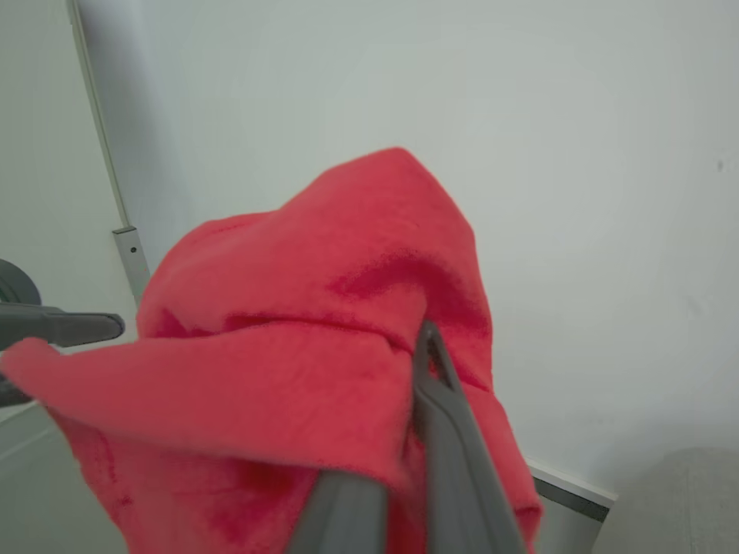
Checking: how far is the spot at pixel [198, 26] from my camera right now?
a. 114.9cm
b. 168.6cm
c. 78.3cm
c
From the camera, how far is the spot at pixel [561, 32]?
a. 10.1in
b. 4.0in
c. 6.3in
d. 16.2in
d
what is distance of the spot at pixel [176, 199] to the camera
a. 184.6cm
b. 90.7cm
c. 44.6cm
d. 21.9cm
b
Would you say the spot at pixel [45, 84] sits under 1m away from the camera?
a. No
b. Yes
b
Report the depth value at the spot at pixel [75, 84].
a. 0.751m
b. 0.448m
a
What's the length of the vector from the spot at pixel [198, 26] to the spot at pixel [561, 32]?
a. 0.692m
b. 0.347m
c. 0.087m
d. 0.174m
a
